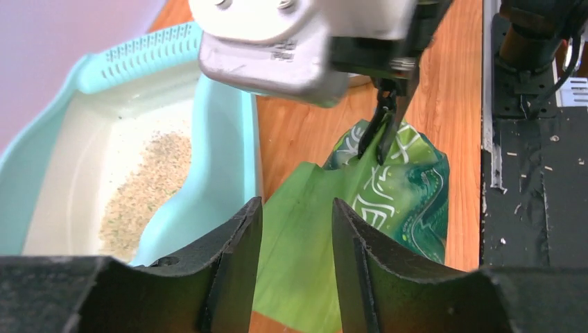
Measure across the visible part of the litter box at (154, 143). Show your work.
Real size ≈ 32.0 cm
Endpoints: (10, 143), (258, 143)
Size in the image = 258 - 10 = 248 px
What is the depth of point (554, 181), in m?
0.345
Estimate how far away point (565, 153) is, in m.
0.355
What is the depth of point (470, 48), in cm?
46.5
